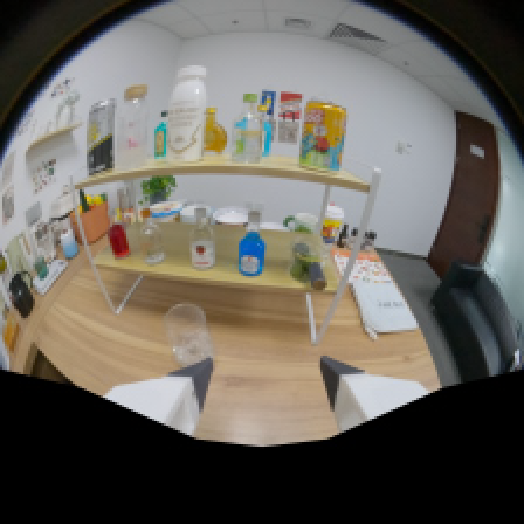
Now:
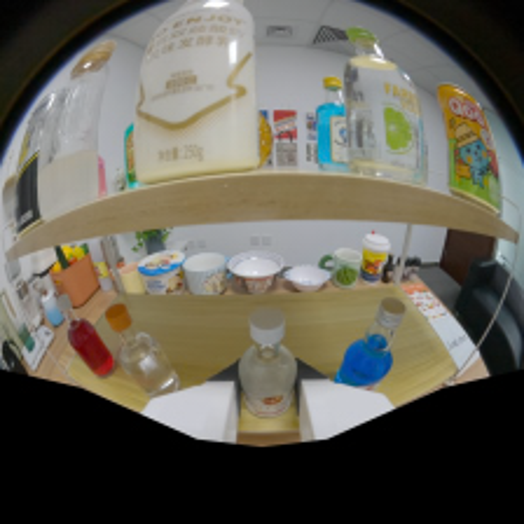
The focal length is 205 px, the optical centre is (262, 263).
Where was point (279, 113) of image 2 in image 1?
[286, 95]
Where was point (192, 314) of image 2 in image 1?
[180, 231]
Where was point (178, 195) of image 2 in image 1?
[177, 169]
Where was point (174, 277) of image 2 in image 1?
[172, 219]
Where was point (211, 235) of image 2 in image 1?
[210, 196]
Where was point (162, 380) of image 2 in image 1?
[157, 247]
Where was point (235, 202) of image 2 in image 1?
[187, 171]
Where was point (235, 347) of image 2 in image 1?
hidden
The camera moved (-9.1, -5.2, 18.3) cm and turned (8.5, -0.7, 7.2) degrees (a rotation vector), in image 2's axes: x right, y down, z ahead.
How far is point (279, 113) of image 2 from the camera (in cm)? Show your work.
Match in image 1: (286, 95)
Lens distortion: too large to triangulate
Estimated depth ≈ 145.1 cm
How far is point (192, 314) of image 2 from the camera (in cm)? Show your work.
Match in image 1: (180, 231)
Lens distortion: too large to triangulate
Estimated depth ≈ 25.4 cm
